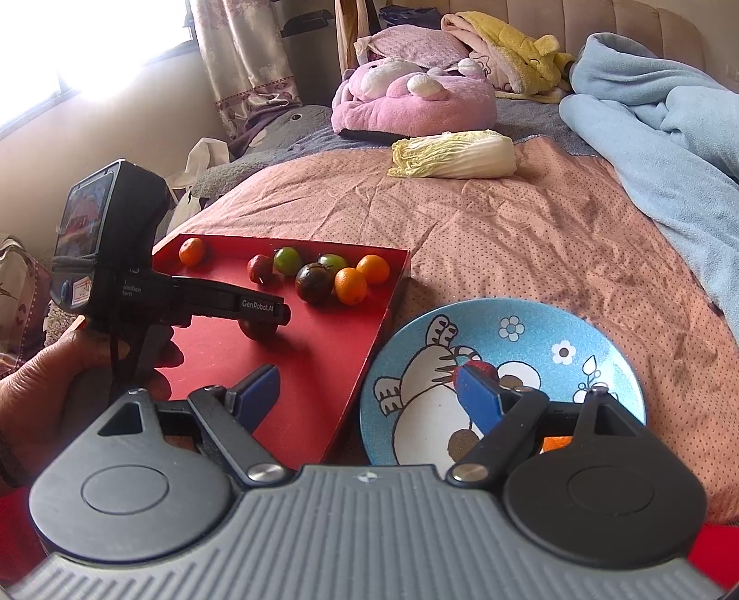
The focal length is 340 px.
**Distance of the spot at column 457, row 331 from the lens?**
Around 282 mm

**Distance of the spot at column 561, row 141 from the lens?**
Around 624 mm

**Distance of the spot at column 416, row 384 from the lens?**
Around 254 mm

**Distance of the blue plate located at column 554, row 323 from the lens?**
Around 259 mm

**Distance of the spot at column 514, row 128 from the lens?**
Around 704 mm

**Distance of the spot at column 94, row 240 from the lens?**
Around 126 mm

